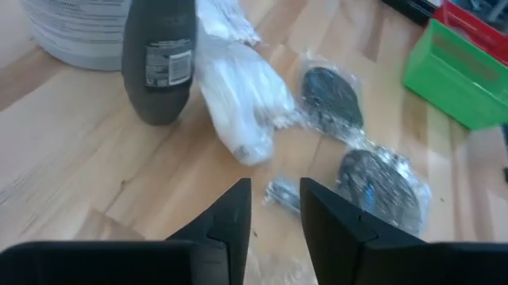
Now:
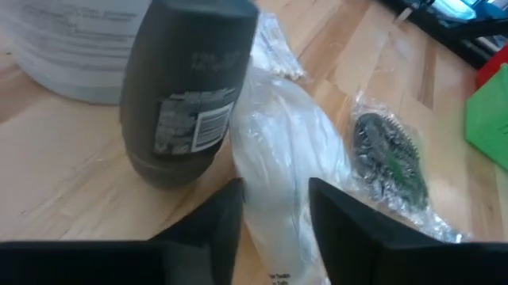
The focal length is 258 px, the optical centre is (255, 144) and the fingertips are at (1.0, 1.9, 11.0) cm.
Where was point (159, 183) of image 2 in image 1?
[152, 113]
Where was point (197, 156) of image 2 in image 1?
[173, 89]
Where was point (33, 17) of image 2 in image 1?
[56, 7]
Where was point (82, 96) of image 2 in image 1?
[90, 64]
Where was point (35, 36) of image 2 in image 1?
[56, 20]
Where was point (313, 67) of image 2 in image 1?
[270, 34]
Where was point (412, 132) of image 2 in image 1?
[353, 80]
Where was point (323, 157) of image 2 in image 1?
[264, 90]
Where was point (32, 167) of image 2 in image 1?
[65, 114]
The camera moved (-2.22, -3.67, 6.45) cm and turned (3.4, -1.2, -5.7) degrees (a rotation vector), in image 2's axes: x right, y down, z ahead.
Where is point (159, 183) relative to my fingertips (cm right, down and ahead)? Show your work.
Same point in image 1: (152, 113)
Lens distortion: small
Corrected for the turn = (152, 113) rotated by (-3.4, 1.2, 5.7) degrees = (162, 119)
Disparity in y = 119 − 183 = -64 px
Pixels from centre = 119 − 144 = -25 px
Depth = (focal length × move down − pixels from centre × move ahead) / disparity = (258 × (-3.67) − (-25) × 6.45) / (-64) = (-946.86 − (-161.25)) / (-64) = -785.61 / (-64) = 12.3 cm
Right of the camera = (x − centre x) × depth / focal length = (159 − 255) × 12.3 / 258 = -4.6 cm
Down from the camera = (y − centre y) × depth / focal length = (183 − 144) × 12.3 / 258 = 1.9 cm
Offset = (right, down, depth) − fingertips = (-4.6, 1.9, 12.3) − (1.0, 1.9, 11.0) = (-5.6, 0.0, 1.3) cm
Between the fingers? no
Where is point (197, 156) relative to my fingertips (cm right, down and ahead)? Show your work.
Same point in image 1: (173, 89)
Lens distortion: small
Corrected for the turn = (173, 89) rotated by (-3.4, 1.2, 5.7) degrees = (185, 98)
Disparity in y = 98 − 156 = -58 px
Pixels from centre = 98 − 144 = -46 px
Depth = (focal length × move down − pixels from centre × move ahead) / disparity = (258 × (-3.67) − (-46) × 6.45) / (-58) = (-946.86 − (-296.7)) / (-58) = -650.16 / (-58) = 11.2 cm
Right of the camera = (x − centre x) × depth / focal length = (197 − 255) × 11.2 / 258 = -2.5 cm
Down from the camera = (y − centre y) × depth / focal length = (156 − 144) × 11.2 / 258 = 0.5 cm
Offset = (right, down, depth) − fingertips = (-2.5, 0.5, 11.2) − (1.0, 1.9, 11.0) = (-3.5, -1.4, 0.2) cm
Between the fingers? maybe
